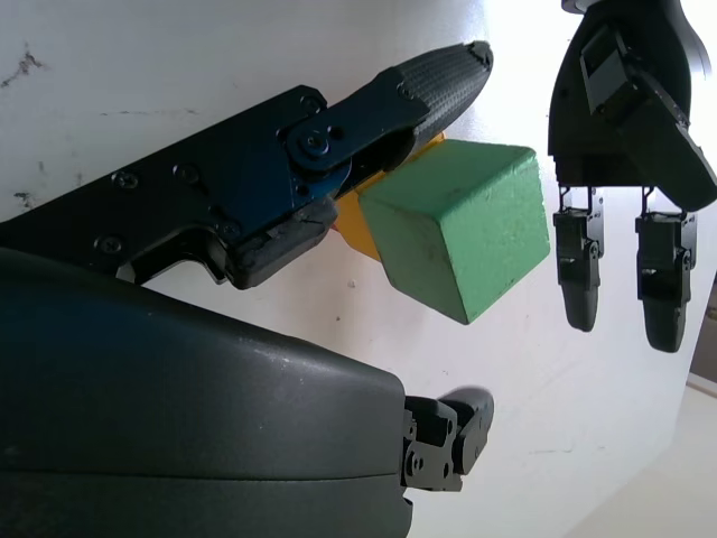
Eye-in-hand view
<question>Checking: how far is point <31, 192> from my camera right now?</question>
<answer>about 19.1 centimeters</answer>
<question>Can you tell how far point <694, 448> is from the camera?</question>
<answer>about 72.8 centimeters</answer>
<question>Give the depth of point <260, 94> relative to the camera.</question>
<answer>about 23.2 centimeters</answer>
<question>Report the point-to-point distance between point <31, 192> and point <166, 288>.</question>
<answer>about 7.4 centimeters</answer>
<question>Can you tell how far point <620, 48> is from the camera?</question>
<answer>about 21.9 centimeters</answer>
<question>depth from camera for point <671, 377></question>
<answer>about 66.5 centimeters</answer>
